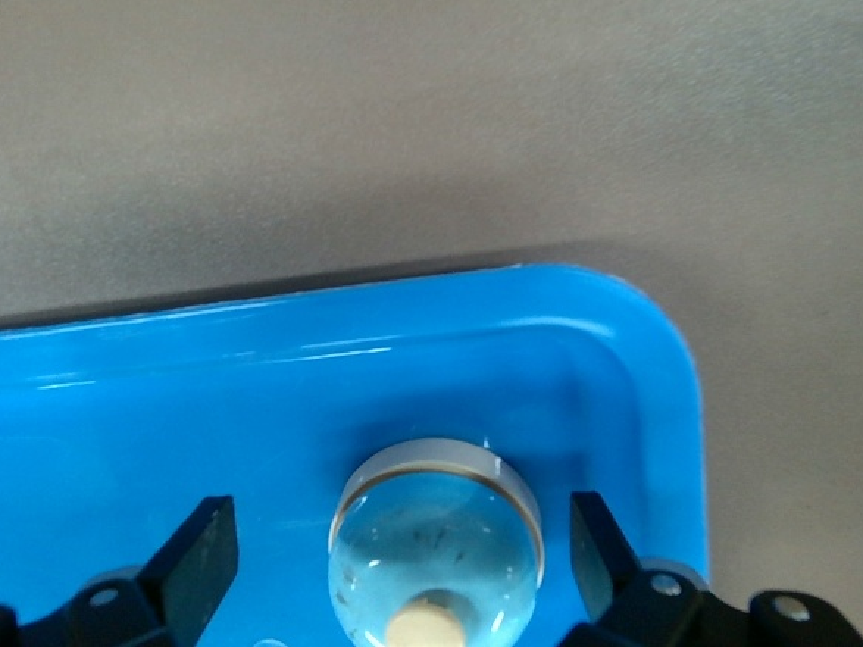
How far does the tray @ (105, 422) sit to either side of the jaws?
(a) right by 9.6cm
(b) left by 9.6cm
b

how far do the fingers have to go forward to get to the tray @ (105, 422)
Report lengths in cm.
1.9cm

